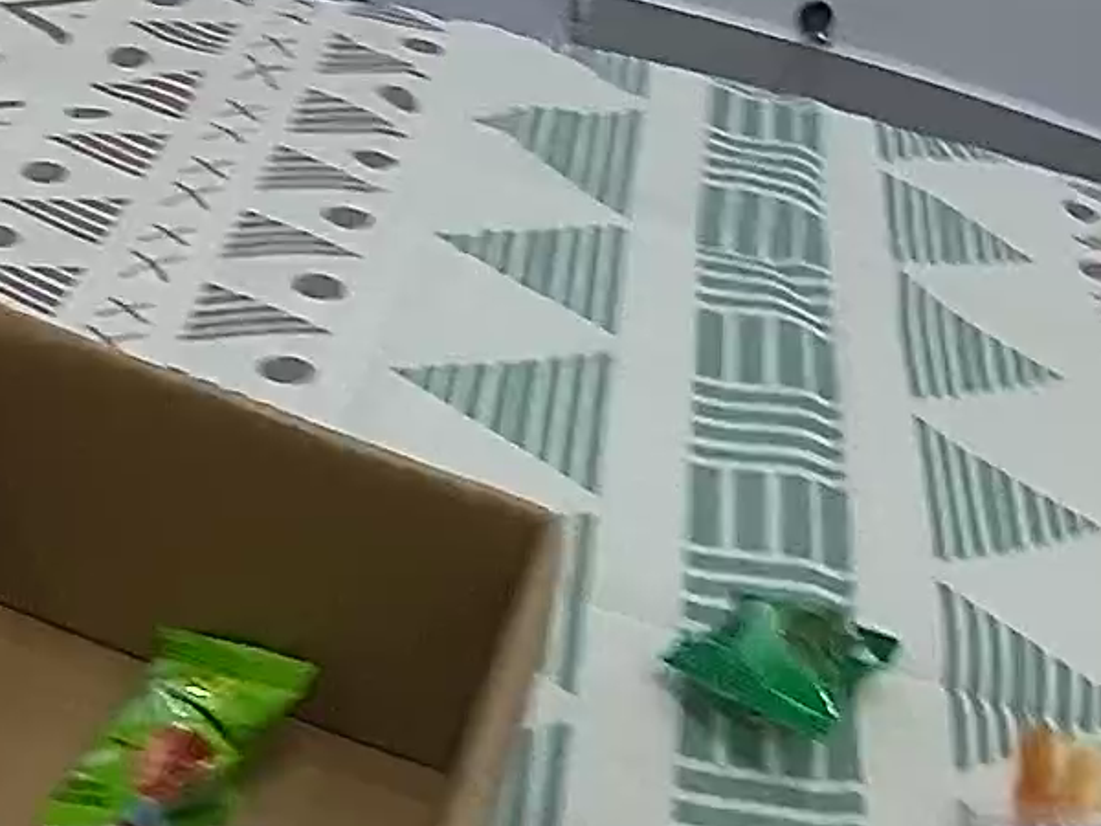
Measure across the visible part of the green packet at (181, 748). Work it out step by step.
True size ≈ 2.9 cm
Edges: (121, 709), (232, 781)
Apparent size = √((232 − 121)² + (781 − 709)²) = 132 px
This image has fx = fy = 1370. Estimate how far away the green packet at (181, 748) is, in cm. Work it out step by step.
Distance from the camera = focal length × true size ÷ apparent size = 1370 × 2.9 ÷ 132 = 30.1 cm
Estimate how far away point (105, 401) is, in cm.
28.0
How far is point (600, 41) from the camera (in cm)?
157.3
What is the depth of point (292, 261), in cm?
46.8
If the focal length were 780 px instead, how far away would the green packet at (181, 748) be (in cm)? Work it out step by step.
Distance from the camera = focal length × true size ÷ apparent size = 780 × 2.9 ÷ 132 = 17.1 cm
